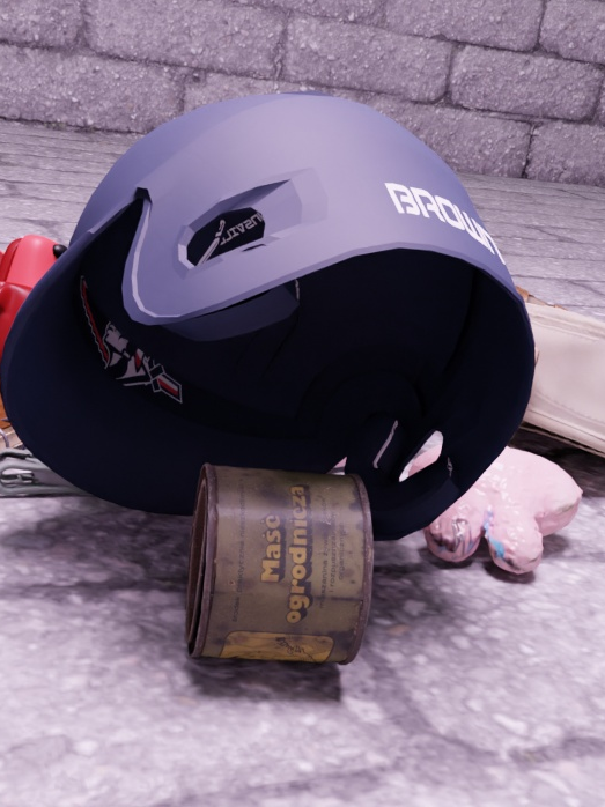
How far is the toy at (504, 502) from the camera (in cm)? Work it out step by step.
Endpoints: (405, 473), (567, 473)
Real size ≈ 9.9 cm
Size in pixels = 567 - 405 = 162 px
Focal length ≈ 1060 px
Depth = focal length * real size / size in pixels = 1060 * 9.9 / 162 = 64.8 cm
